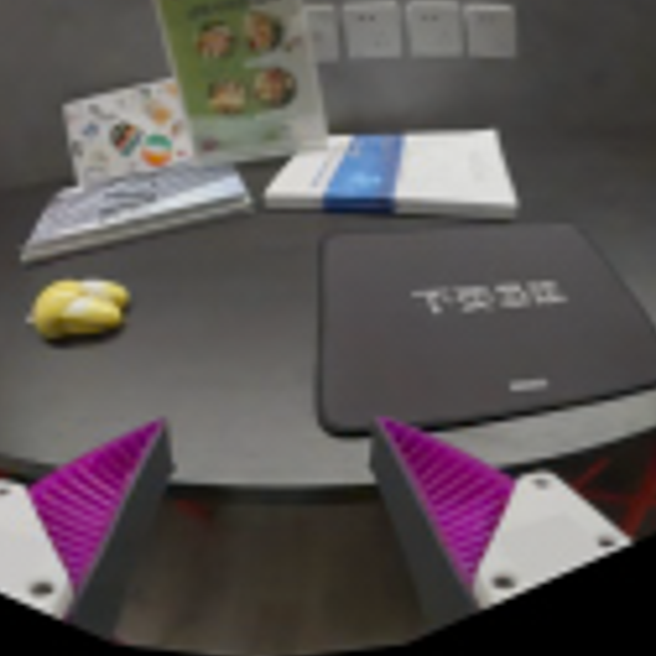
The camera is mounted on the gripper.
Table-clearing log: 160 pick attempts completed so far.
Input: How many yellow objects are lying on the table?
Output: Just one.
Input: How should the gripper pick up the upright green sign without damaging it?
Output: Grip it gently by its side edges and keep it upright.
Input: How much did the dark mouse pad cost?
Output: Can't tell from the photo.
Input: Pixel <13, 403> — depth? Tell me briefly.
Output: It's roughly 30 cm from the lens.
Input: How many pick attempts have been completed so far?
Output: So far, 160 pick attempts have been completed.
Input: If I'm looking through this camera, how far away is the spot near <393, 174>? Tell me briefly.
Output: The spot near <393, 174> sits about 54 cm away.
